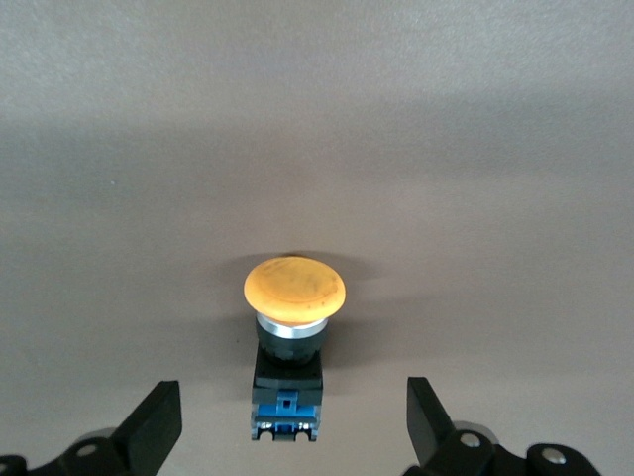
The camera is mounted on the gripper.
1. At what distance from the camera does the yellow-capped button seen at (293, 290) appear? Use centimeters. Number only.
14.6
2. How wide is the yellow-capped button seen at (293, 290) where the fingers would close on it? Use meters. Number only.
0.039
